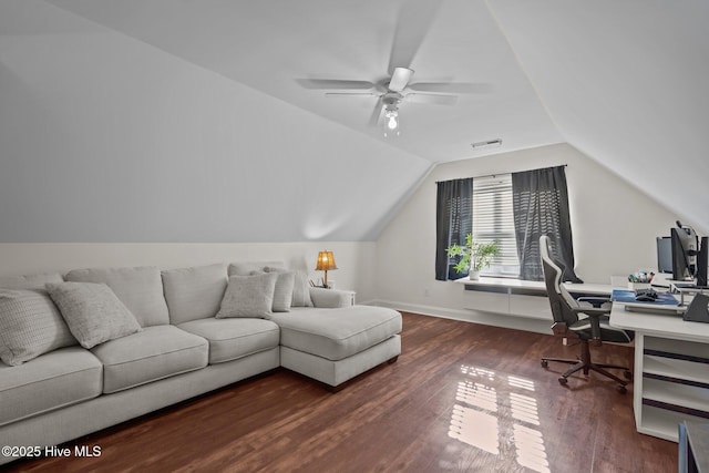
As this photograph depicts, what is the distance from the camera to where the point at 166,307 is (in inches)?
122

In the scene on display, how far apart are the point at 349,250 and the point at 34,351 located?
4.12 metres

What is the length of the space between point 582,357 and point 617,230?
5.92ft

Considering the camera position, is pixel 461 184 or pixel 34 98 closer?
pixel 34 98

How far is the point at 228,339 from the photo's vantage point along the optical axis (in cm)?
265

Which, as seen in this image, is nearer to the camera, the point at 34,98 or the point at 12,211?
the point at 34,98

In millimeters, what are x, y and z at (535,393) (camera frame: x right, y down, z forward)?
(1452, 1261, 2686)

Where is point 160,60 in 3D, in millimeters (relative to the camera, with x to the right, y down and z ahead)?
(-1283, -1163, 2211)

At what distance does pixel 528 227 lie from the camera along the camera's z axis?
175 inches

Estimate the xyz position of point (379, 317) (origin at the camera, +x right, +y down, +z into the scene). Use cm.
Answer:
(24, 77, 319)

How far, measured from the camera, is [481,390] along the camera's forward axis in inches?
108

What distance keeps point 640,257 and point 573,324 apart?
66.4 inches

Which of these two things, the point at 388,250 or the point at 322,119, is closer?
the point at 322,119

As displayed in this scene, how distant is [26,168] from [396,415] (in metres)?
3.10

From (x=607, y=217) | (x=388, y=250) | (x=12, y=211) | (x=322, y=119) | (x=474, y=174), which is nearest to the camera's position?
(x=12, y=211)

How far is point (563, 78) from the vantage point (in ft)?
6.82

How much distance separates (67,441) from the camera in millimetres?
1940

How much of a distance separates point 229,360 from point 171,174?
1679 millimetres

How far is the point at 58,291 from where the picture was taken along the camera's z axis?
2.34 m

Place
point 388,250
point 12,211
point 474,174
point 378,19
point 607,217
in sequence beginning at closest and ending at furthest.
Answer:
1. point 378,19
2. point 12,211
3. point 607,217
4. point 474,174
5. point 388,250

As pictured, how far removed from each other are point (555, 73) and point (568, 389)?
2424 millimetres

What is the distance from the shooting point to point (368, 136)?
154 inches

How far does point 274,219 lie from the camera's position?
4.15 metres
